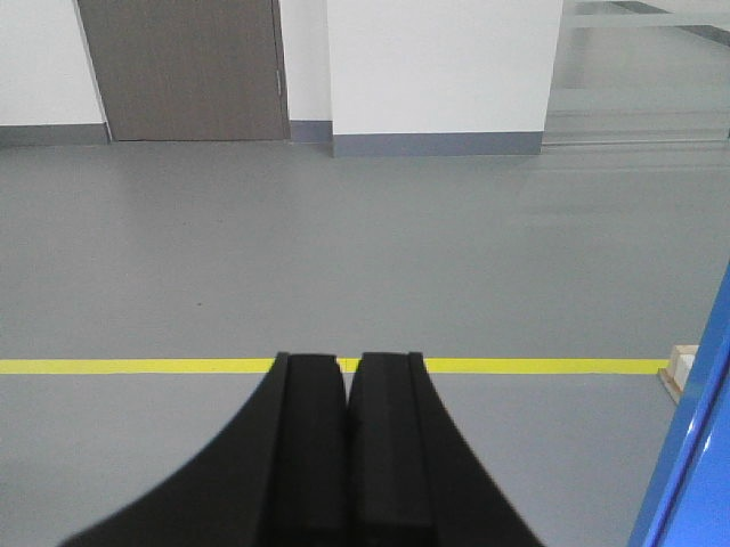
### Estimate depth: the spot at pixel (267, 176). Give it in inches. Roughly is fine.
98 in.

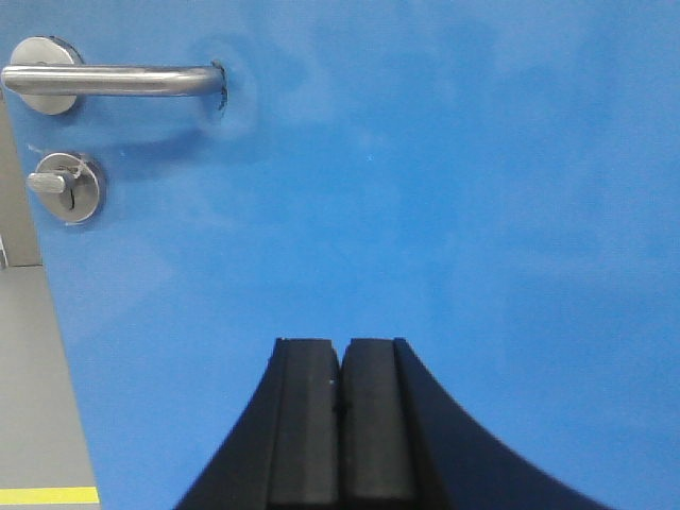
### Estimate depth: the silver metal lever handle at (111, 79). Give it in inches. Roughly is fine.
12 in.

